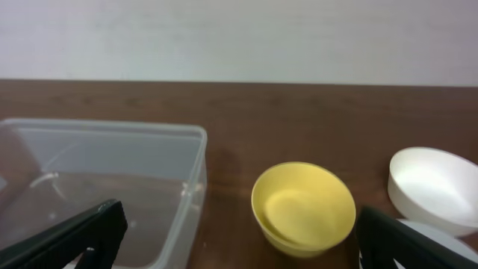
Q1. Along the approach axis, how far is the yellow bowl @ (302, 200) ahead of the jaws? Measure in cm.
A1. about 19.1 centimetres

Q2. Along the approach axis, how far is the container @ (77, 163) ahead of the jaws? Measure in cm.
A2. about 25.9 centimetres

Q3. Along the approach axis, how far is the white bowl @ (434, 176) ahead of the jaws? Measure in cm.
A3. about 21.4 centimetres

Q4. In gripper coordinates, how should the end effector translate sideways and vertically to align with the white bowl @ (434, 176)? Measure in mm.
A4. 279 millimetres to the right; 126 millimetres down

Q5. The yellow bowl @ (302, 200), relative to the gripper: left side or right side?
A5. right

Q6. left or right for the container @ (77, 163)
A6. left

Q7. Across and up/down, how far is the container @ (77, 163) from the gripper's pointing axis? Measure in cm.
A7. 25.9 centimetres to the left; 13.3 centimetres down

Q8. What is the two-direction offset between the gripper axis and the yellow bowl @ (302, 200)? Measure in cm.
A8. 8.9 centimetres to the right; 14.9 centimetres down

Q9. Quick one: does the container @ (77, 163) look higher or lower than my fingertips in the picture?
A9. higher

